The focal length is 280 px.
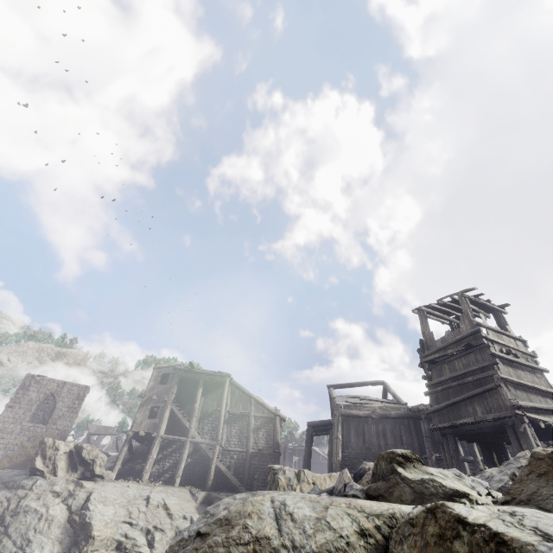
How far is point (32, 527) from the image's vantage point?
13922 mm

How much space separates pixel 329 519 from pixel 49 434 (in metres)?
36.1

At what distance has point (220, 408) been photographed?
2389cm

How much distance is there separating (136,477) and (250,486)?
29.0 feet

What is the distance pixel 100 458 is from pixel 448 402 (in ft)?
66.8

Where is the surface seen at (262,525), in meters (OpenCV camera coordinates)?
(-0.14, 2.48, 2.75)

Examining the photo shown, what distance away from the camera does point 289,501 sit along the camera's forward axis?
3.05 metres

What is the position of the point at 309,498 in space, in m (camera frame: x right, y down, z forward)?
(0.39, 2.57, 3.21)

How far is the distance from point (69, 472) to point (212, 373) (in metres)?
11.3

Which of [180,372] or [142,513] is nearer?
[142,513]

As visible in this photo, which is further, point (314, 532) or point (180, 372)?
point (180, 372)

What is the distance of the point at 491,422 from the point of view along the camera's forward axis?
10.5 meters

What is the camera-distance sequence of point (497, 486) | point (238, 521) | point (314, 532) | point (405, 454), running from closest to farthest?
point (314, 532) < point (238, 521) < point (405, 454) < point (497, 486)

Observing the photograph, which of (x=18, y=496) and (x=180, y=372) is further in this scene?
(x=180, y=372)

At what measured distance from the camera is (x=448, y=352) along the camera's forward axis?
1295cm

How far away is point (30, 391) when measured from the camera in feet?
92.1

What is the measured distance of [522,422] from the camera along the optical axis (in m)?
9.69

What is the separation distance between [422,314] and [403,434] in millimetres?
8833

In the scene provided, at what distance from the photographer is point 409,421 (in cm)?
1870

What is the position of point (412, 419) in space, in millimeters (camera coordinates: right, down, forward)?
(9221, 9689, 18734)

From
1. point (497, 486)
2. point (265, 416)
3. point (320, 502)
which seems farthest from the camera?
point (265, 416)

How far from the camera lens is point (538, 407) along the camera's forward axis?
10375mm

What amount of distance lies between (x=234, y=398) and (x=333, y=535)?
2619cm
